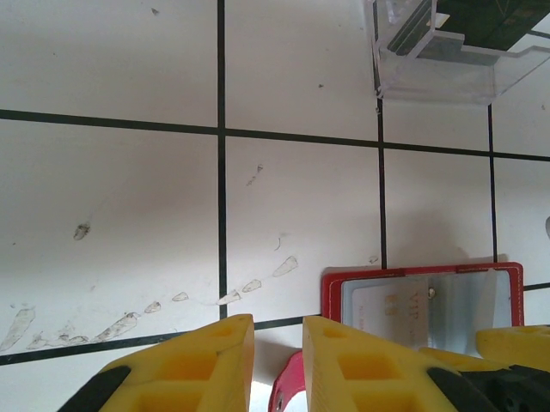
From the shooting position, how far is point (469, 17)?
7.62 inches

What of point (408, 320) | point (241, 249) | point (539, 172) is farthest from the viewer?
point (539, 172)

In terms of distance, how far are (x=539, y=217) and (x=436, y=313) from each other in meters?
0.132

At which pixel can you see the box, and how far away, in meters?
(438, 64), 0.195 meters

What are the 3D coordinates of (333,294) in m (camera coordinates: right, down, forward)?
(0.033, 0.048, 0.187)

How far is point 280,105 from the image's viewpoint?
186 millimetres

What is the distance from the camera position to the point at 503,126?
25.2 centimetres

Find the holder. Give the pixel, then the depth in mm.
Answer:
(331, 296), 186 mm

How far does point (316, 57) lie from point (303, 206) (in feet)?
0.283

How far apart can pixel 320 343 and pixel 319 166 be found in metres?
0.132

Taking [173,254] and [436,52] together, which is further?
[436,52]

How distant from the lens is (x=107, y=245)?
151 mm

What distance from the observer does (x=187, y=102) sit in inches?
6.57

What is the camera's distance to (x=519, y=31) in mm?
213

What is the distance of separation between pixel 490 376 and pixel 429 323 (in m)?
0.079

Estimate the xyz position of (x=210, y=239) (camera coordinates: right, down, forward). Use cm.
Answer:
(-3.1, 1.5, 16.9)

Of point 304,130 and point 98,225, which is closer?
point 98,225

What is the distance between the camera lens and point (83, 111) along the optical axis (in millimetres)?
150

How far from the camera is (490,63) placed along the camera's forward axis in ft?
0.657
